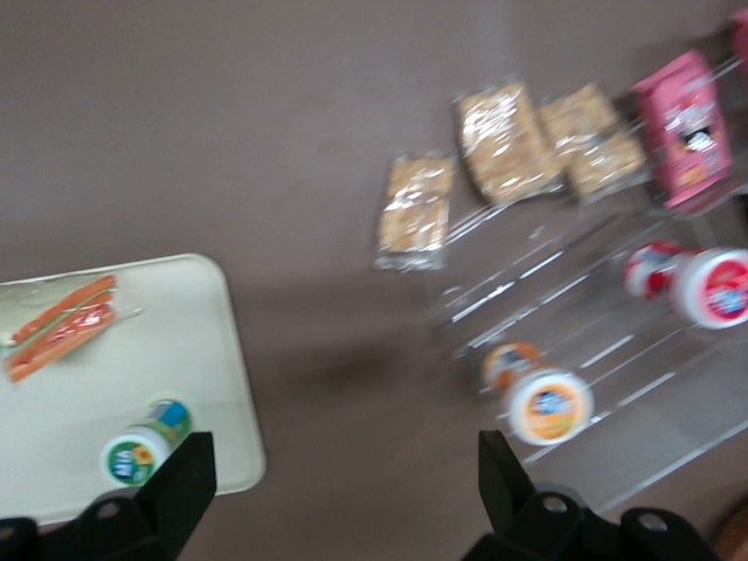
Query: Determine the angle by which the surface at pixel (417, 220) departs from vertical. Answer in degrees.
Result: approximately 69 degrees
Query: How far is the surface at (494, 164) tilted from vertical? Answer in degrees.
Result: approximately 70 degrees
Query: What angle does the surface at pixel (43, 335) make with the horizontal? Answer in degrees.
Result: approximately 73 degrees
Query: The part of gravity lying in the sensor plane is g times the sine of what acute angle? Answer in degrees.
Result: approximately 10 degrees
